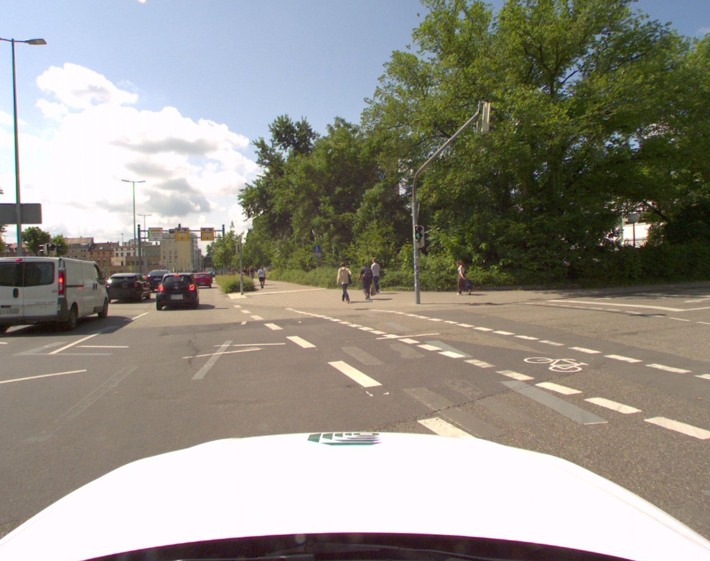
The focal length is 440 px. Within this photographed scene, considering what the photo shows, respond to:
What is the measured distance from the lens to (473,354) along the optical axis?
735 cm

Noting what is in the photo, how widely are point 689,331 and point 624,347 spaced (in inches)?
107

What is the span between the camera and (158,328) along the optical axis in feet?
39.1

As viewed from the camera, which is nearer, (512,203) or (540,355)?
(540,355)

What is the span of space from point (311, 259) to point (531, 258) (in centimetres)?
1941

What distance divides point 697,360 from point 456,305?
10.4 m

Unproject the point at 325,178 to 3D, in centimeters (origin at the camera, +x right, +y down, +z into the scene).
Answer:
(-235, -774, 3323)

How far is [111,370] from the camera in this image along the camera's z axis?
21.9 feet

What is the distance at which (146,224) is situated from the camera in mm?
55390

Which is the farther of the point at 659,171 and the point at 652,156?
the point at 659,171

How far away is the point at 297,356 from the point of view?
7344 mm

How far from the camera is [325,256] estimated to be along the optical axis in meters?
33.0

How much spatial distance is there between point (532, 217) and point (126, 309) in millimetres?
20749

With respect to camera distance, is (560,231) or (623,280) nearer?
(560,231)

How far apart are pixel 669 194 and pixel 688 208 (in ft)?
20.7

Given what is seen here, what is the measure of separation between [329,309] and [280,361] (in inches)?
394

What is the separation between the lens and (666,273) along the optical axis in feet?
81.1

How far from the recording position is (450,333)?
955cm

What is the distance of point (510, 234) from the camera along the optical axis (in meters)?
22.8

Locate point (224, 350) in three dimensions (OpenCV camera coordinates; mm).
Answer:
(-2447, 1288, 8133)

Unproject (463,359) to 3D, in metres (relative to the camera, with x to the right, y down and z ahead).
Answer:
(1.67, 1.21, 6.98)

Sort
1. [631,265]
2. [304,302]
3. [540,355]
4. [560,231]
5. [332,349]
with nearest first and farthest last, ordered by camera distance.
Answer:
[540,355], [332,349], [304,302], [560,231], [631,265]

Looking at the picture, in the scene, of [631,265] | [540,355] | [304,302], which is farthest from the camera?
[631,265]
